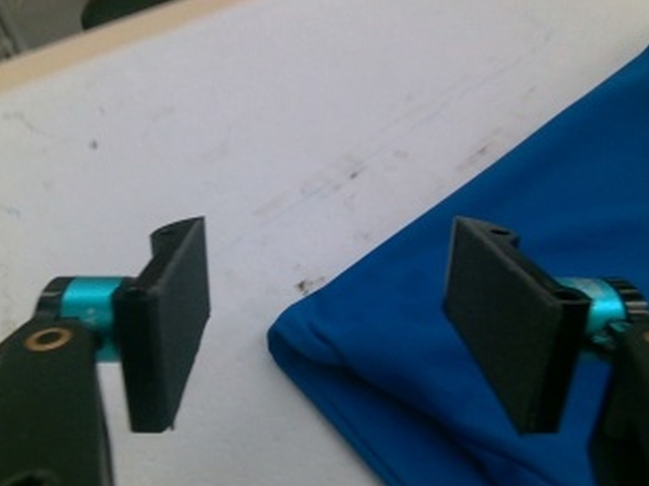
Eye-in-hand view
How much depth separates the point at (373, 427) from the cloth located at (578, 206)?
approximately 0.072 m

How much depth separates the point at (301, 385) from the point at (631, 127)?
approximately 0.105 m

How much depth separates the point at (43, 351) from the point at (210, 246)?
approximately 0.151 m

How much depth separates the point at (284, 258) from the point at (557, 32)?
approximately 0.145 m

